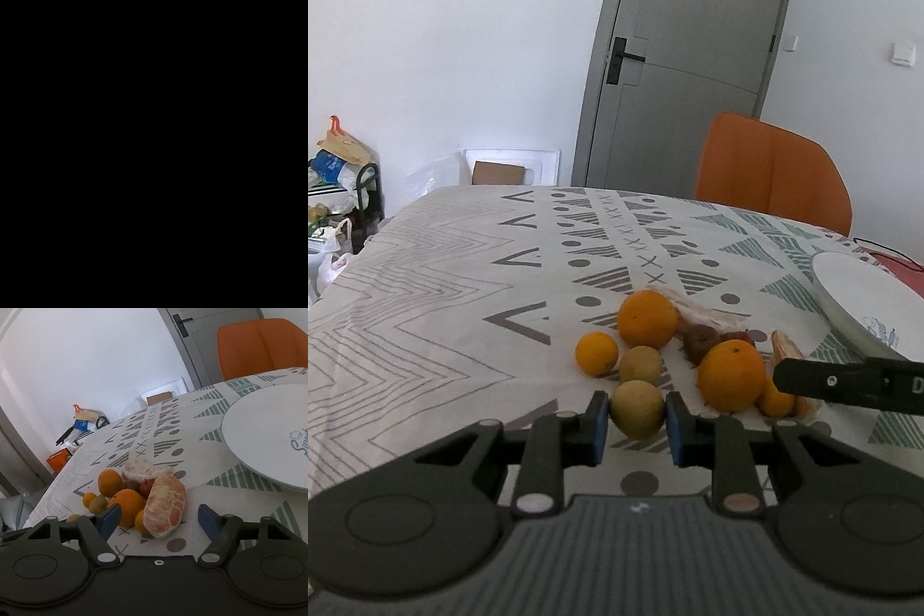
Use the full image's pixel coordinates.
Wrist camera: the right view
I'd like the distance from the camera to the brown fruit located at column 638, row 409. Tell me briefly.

Approximately 0.130 meters.

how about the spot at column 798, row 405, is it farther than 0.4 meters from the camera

no

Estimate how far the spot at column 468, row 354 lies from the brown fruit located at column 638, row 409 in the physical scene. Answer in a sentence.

I'd say 0.118 meters.

